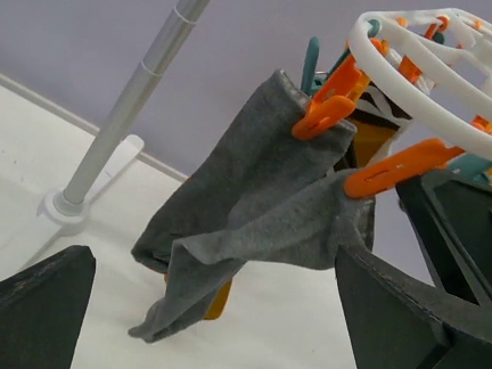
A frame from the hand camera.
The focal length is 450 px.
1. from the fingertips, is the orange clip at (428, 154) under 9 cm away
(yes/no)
no
